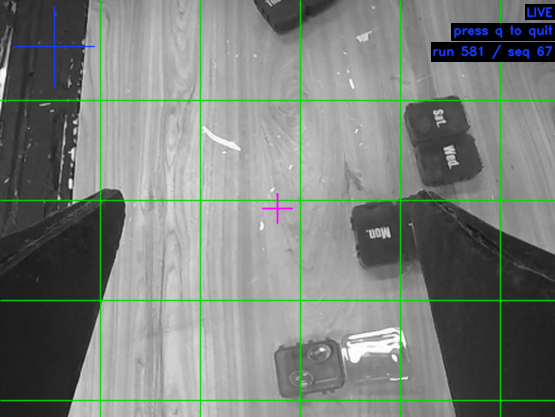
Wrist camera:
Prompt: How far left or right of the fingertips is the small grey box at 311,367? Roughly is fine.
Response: Right: 2 centimeters

